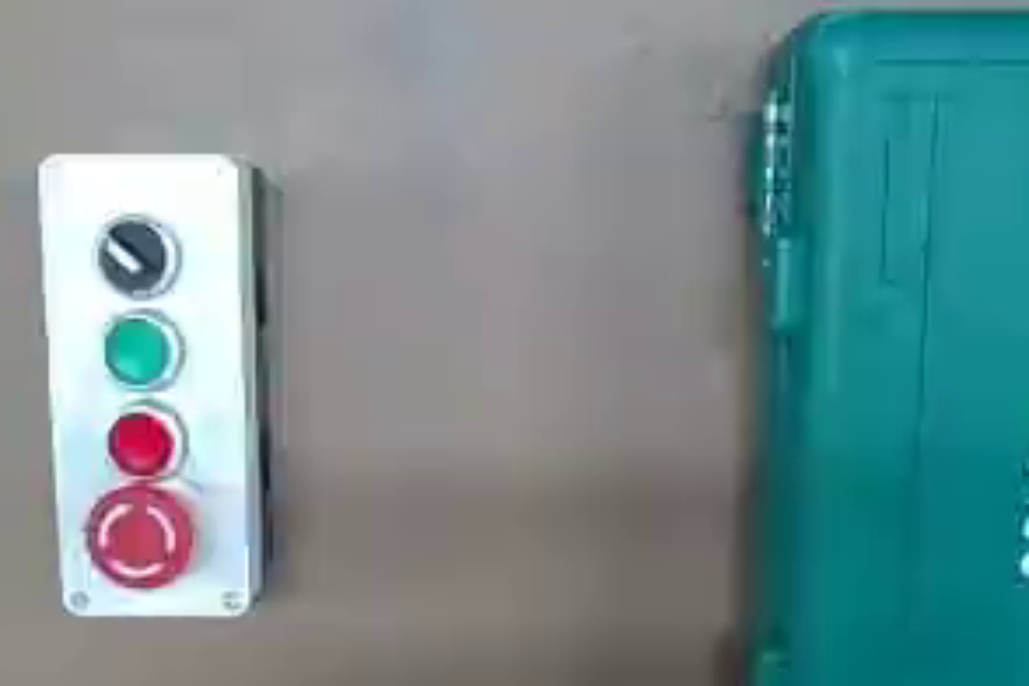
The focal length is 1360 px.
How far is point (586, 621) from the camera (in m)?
0.58
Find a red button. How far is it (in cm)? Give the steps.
Pixel: (141, 530)
Edges: (119, 492), (164, 583)
Span in pixels = √((164 - 119)² + (583 - 492)²) = 102 px
True span ≈ 3.6 cm
Depth = focal length · true span / span in pixels = 1360 · 3.6 / 102 = 48.0 cm
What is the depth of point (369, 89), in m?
0.54
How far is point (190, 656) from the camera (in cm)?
58.5
